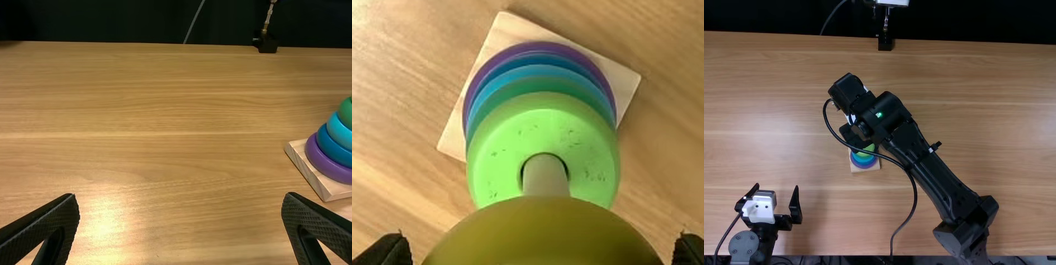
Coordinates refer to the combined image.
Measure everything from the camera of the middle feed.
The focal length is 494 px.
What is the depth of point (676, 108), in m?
0.286
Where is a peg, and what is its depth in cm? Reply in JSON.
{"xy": [546, 176], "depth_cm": 15.0}
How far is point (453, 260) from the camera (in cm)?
8.4
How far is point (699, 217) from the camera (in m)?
0.297
